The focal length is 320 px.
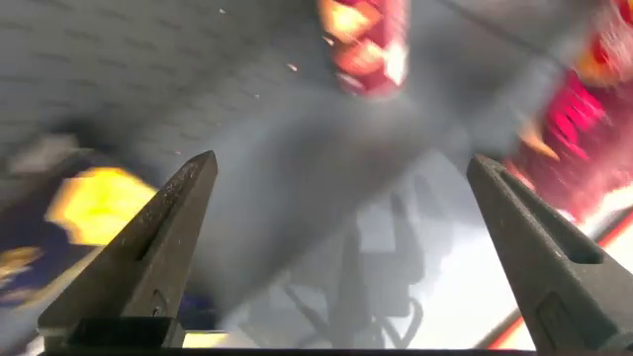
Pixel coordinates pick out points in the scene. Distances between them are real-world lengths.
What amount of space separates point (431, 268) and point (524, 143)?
0.105 m

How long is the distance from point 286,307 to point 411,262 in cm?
9.6

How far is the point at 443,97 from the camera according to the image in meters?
0.290

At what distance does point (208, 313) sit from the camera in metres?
0.238

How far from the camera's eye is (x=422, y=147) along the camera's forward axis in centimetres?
27.2

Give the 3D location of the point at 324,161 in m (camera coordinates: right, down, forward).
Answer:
(0.008, -0.019, 0.283)

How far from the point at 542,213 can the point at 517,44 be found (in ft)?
0.937

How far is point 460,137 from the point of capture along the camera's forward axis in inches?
10.59

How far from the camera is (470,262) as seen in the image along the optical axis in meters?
0.225

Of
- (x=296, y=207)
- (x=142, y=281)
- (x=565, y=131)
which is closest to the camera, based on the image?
(x=142, y=281)

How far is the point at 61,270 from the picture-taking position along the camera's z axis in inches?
10.26

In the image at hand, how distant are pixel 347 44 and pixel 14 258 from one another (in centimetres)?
30.0

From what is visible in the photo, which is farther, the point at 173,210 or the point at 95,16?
the point at 95,16

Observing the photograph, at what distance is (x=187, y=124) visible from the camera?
287 millimetres

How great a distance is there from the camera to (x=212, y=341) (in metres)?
0.229

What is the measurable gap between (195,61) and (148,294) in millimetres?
222

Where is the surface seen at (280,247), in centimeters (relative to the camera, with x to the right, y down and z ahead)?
(-2.8, 5.1, 25.3)

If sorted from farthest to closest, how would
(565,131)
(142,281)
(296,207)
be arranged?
(296,207) > (565,131) > (142,281)

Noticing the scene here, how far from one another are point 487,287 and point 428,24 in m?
0.264

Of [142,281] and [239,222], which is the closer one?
[142,281]

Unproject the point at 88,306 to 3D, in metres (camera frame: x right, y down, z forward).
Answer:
(-0.046, 0.025, 0.064)

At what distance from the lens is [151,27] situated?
0.214 m

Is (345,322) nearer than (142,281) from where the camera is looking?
No
